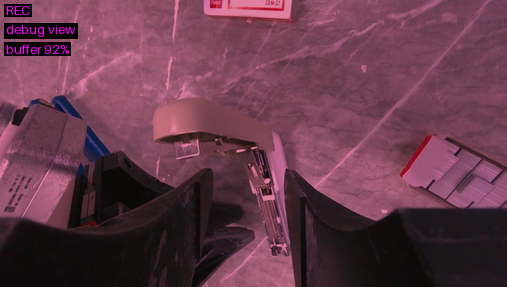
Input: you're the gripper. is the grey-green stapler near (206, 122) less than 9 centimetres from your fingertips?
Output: yes
